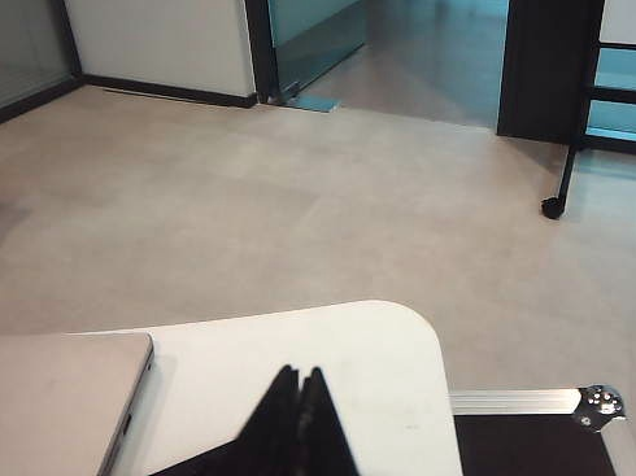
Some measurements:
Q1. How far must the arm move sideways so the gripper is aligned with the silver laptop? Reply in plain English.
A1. 18.9 cm to the left, more or less.

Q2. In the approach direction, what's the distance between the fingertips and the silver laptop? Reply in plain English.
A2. 15.9 cm along the approach axis.

